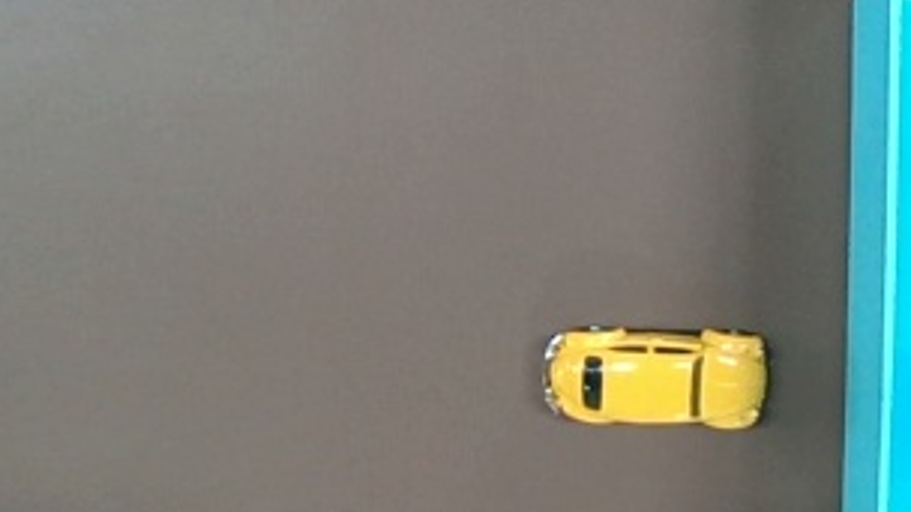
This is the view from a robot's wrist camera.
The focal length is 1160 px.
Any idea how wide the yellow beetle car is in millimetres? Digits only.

43

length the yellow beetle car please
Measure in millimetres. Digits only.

105

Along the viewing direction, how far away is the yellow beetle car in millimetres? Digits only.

551

